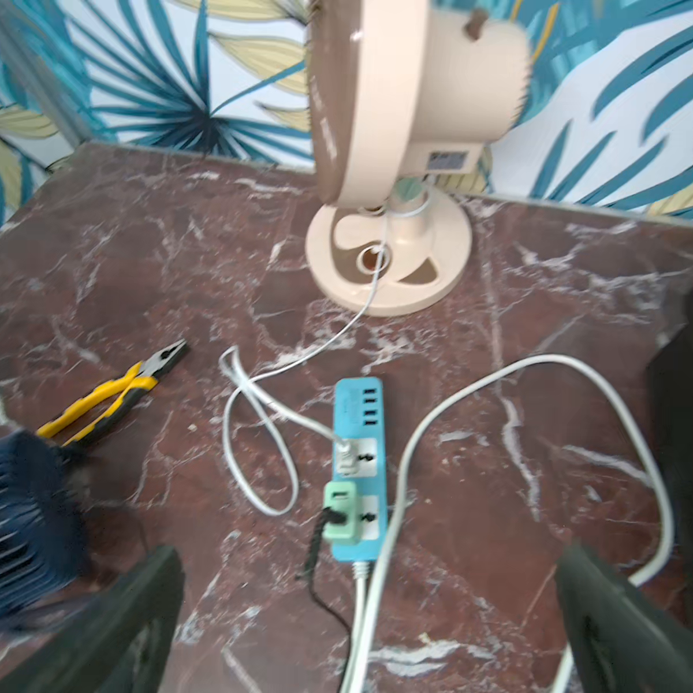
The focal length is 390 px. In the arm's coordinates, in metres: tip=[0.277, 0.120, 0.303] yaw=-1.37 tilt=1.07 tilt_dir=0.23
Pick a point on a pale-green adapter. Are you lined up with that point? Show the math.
Pale-green adapter: at (342, 504)
Going straight down, the gripper lands at: (386, 612)
Gap right in the image: about -0.034 m
Gap up in the image: about 0.064 m
Image right, in the arm's axes = (cos(yaw), sin(yaw)) = (cos(-1.37), sin(-1.37)) = (0.199, -0.980)
Image up, in the arm's axes = (-sin(yaw), cos(yaw)) = (0.980, 0.199)
Move = gap right * image right + gap up * image up = -0.034 * (0.199, -0.980) + 0.064 * (0.980, 0.199) = (0.056, 0.046) m
New position = tip + move = (0.277, 0.120) + (0.056, 0.046) = (0.333, 0.166) m
Length of the move = sqrt(0.056^2 + 0.046^2) = 0.072 m
Lined up (within 0.02 m)? 0.072 >= 0.02, so no
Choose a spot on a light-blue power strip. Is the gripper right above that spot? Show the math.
Light-blue power strip: at (367, 470)
Going straight down, the gripper lands at: (386, 612)
Gap right in the image: about -0.017 m
Gap up in the image: about 0.102 m
Image right, in the arm's axes = (cos(yaw), sin(yaw)) = (cos(-1.37), sin(-1.37)) = (0.199, -0.980)
Image up, in the arm's axes = (-sin(yaw), cos(yaw)) = (0.980, 0.199)
Move = gap right * image right + gap up * image up = -0.017 * (0.199, -0.980) + 0.102 * (0.980, 0.199) = (0.097, 0.037) m
New position = tip + move = (0.277, 0.120) + (0.097, 0.037) = (0.374, 0.157) m
Length of the move = sqrt(0.097^2 + 0.037^2) = 0.104 m
Lined up (within 0.02 m)? 0.104 >= 0.02, so no
